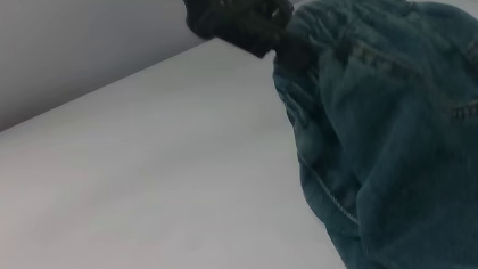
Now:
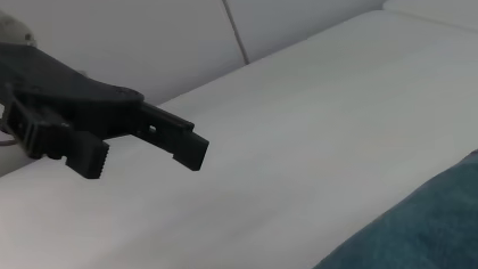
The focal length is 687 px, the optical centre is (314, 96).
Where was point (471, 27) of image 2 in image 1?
out of view
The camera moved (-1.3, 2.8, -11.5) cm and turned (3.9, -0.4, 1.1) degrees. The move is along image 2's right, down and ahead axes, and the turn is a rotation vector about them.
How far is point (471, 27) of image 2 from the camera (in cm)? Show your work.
Same point in image 1: out of view, so can't triangulate
Depth ≈ 79.4 cm
